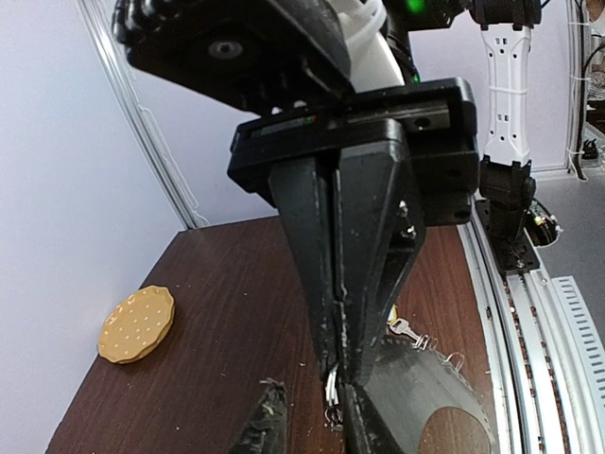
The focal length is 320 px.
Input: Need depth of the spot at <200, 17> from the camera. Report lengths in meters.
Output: 0.043 m
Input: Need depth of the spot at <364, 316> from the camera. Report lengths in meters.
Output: 0.094 m
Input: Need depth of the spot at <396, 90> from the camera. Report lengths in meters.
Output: 0.098 m
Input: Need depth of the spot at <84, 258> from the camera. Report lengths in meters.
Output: 0.546 m
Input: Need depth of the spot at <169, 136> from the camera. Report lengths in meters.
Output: 0.734 m
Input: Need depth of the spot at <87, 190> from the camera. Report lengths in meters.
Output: 0.566 m
